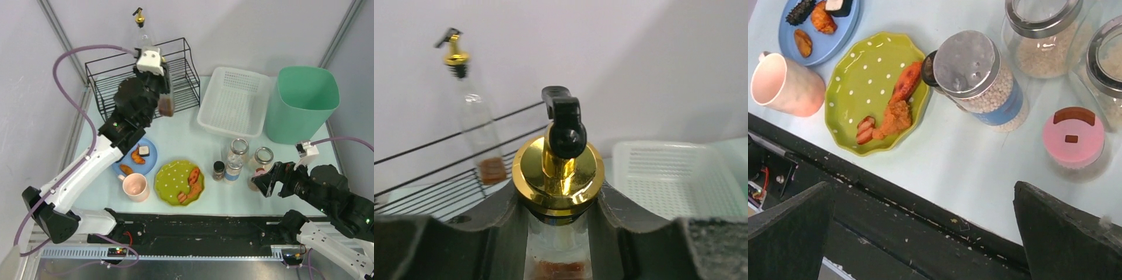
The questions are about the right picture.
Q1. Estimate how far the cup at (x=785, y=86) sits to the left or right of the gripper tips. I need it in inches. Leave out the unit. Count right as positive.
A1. -8

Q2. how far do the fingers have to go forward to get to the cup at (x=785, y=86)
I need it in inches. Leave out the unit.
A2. 12

